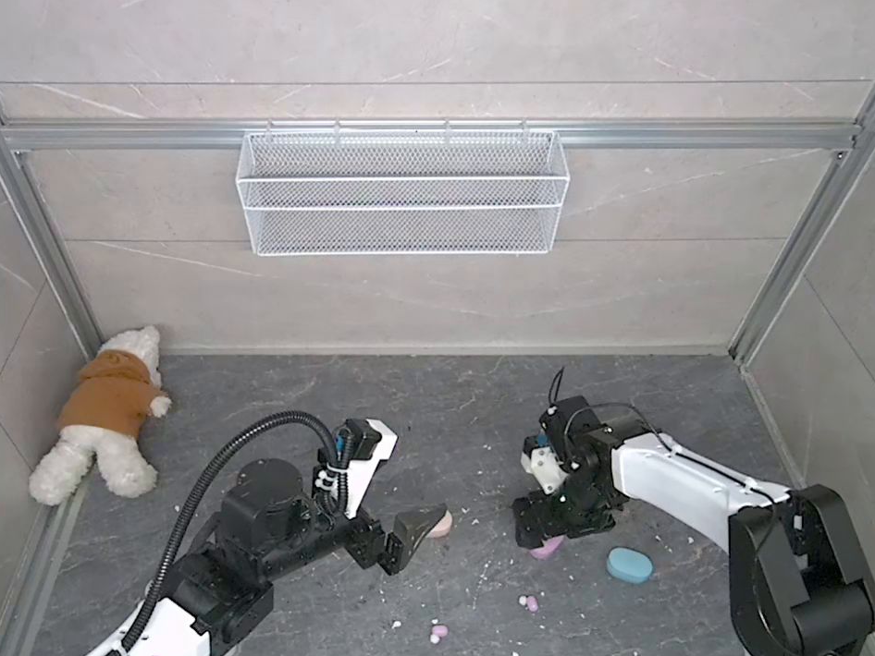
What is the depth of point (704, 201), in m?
1.040
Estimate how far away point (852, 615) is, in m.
0.517
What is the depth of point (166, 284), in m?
1.149
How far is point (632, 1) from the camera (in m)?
0.819
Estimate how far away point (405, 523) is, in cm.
64.2
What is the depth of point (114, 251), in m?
1.104
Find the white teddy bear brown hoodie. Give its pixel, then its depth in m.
(112, 396), 1.070 m
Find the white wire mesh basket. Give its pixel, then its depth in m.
(523, 174), 0.941 m
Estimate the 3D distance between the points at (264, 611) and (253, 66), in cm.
69.2
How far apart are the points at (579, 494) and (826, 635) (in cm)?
32.0
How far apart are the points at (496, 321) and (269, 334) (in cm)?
41.4
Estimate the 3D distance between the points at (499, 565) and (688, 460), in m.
0.396
